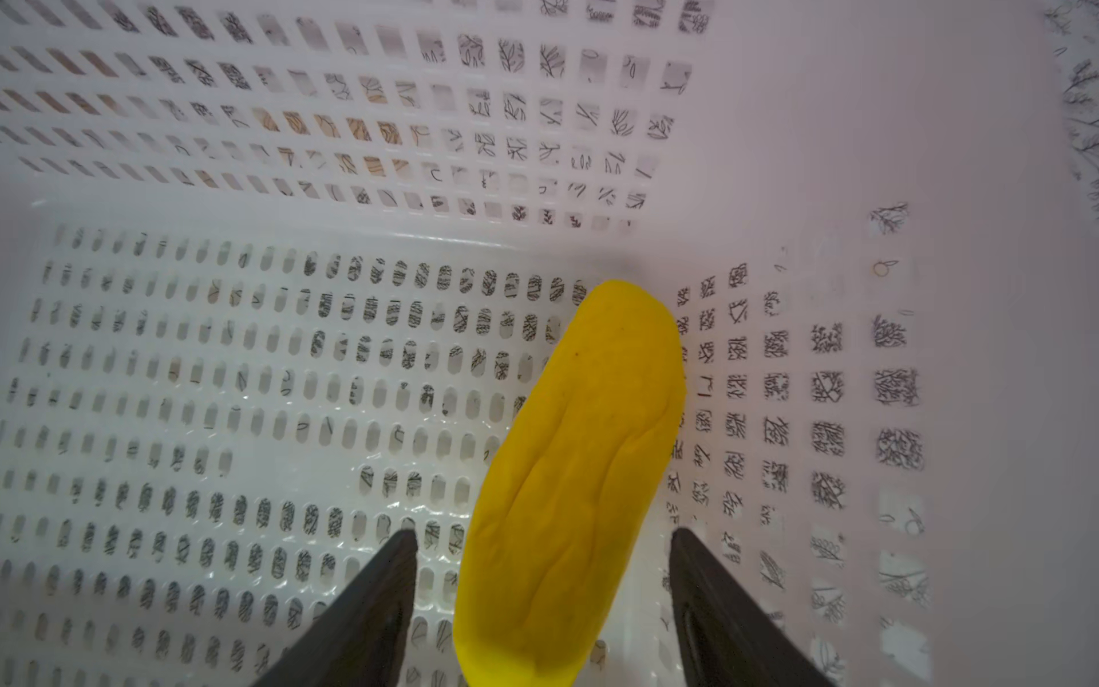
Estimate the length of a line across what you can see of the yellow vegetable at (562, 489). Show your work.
Real size ≈ 4.5 cm
Edge pixels: (493, 462), (641, 521)
Size in pixels = sqrt((641 - 493)^2 + (521 - 462)^2) = 159 px
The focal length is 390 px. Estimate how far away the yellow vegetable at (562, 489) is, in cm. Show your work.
Distance from the camera = focal length * real size / size in pixels = 390 * 4.5 / 159 = 11.0 cm
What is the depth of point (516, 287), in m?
0.16
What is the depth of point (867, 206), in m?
0.08
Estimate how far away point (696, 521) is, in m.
0.12
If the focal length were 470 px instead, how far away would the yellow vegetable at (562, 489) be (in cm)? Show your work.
Distance from the camera = focal length * real size / size in pixels = 470 * 4.5 / 159 = 13.3 cm
